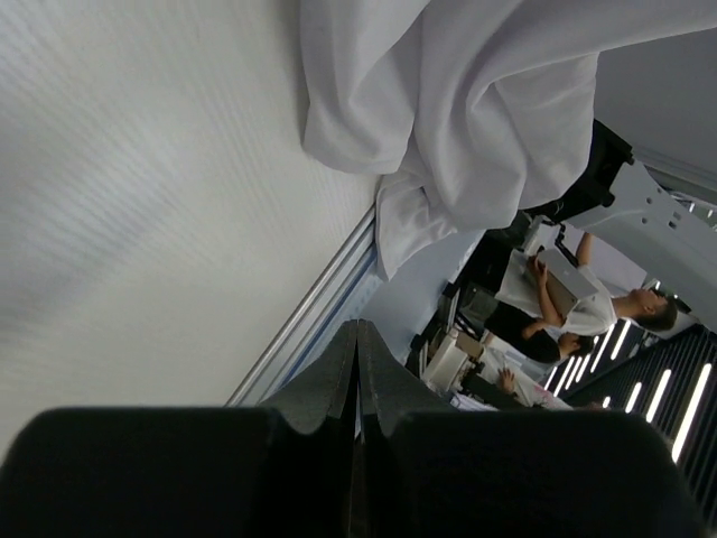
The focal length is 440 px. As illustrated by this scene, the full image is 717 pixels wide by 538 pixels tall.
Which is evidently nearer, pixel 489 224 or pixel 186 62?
pixel 186 62

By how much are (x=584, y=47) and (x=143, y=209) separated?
0.690 feet

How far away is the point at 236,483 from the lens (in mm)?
30

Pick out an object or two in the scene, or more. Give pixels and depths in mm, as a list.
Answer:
- t-shirt (472,101): 259 mm

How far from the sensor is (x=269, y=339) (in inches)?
12.70

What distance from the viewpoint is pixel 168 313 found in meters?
0.214

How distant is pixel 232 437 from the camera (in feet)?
0.106

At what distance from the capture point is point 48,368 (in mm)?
170

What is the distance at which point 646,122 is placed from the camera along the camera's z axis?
668mm

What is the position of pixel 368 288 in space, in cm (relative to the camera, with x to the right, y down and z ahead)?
(0.7, 1.3, 44.9)

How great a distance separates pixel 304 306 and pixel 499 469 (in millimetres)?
318

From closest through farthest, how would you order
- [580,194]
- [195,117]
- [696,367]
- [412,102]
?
1. [195,117]
2. [412,102]
3. [580,194]
4. [696,367]

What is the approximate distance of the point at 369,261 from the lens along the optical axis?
0.417m

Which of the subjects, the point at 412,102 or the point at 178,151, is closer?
the point at 178,151

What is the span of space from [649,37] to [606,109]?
57.7 centimetres

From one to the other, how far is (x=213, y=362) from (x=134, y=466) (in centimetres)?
25.6

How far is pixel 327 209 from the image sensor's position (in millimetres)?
301

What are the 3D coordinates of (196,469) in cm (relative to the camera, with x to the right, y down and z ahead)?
(-1.2, 1.4, 3.1)
